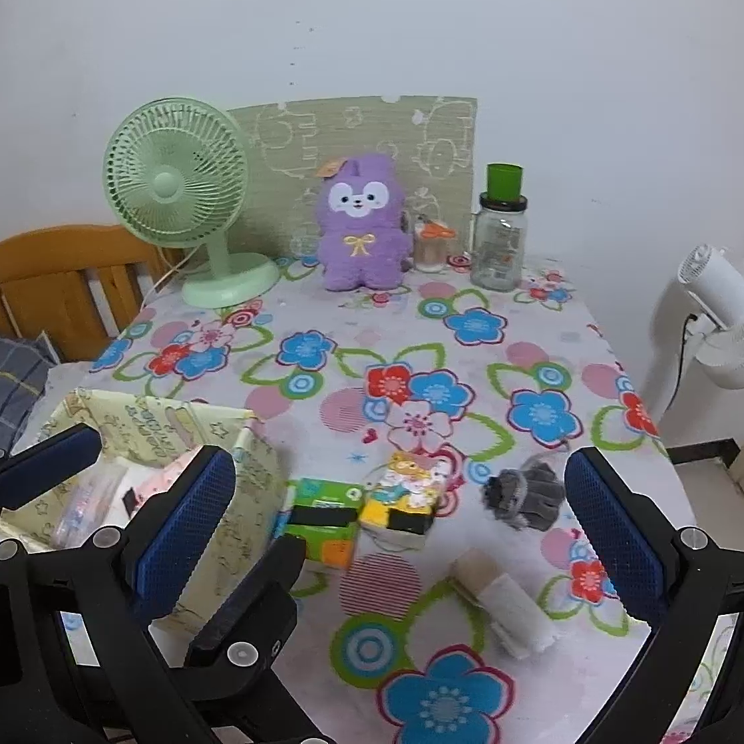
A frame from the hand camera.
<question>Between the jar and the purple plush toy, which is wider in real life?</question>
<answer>The purple plush toy.</answer>
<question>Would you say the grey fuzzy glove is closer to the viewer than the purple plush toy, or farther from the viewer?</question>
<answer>Closer.</answer>
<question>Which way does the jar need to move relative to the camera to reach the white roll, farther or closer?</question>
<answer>Closer.</answer>
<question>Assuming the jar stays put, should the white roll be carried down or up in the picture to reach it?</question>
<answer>Up.</answer>
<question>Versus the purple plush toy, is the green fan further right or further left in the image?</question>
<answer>Left.</answer>
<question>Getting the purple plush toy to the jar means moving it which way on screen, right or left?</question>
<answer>Right.</answer>
